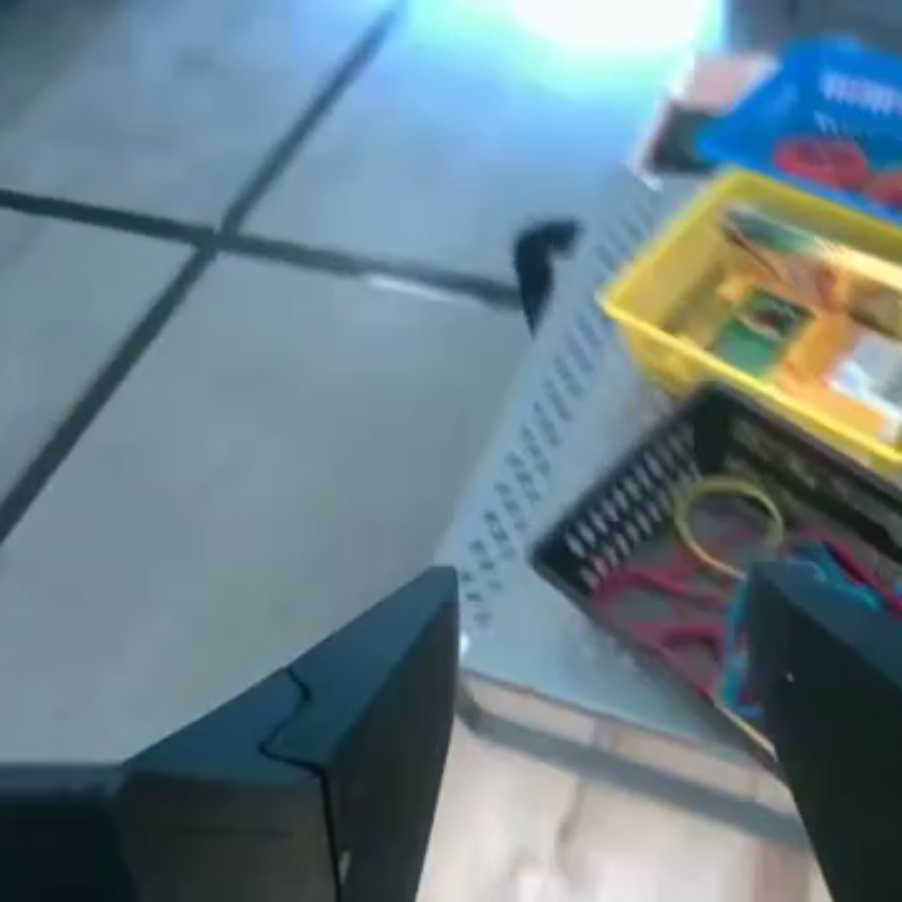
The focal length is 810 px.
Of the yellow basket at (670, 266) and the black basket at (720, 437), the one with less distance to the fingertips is the black basket.
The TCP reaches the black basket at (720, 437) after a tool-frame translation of 68 mm to the right, 56 mm down and 239 mm forward.
